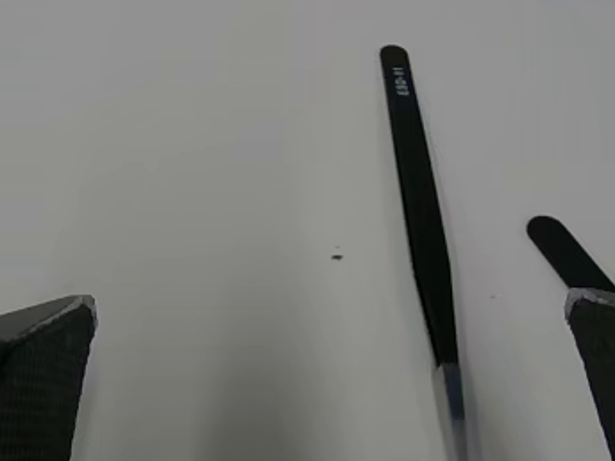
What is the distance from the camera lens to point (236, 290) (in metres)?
0.150

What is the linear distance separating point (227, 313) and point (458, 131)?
82 mm

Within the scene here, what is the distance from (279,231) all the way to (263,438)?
1.97 inches

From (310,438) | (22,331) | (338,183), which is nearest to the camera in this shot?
(22,331)

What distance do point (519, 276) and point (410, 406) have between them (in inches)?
1.68

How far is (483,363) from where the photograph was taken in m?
0.143

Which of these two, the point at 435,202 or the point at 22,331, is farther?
the point at 435,202

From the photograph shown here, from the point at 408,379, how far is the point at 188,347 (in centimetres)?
4.4

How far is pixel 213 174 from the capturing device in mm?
171

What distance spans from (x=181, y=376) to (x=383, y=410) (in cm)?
3.9

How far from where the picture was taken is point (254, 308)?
0.147 m

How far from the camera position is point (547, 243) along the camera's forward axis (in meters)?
0.163

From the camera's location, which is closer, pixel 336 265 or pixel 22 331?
pixel 22 331

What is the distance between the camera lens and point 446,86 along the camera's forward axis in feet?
0.652

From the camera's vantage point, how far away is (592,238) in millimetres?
167

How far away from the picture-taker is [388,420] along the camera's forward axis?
0.439 feet

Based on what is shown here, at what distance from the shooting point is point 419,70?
0.203m

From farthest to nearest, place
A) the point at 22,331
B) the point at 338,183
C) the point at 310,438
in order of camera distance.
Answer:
1. the point at 338,183
2. the point at 310,438
3. the point at 22,331

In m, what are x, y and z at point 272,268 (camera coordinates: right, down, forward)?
(-0.008, 0.008, 0.154)

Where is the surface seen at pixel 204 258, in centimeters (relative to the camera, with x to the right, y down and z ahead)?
(-2.3, 0.6, 15.4)

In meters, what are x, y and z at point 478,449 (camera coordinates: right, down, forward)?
(0.032, 0.041, 0.131)

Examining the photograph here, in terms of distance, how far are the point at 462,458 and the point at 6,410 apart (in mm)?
89
